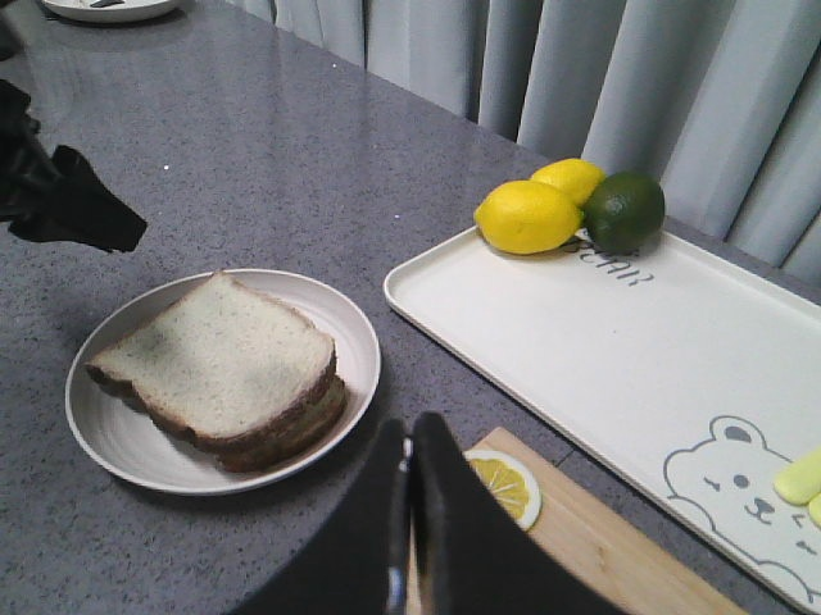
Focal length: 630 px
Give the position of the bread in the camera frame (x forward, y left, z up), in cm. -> 38.8, 10.6, -4.9
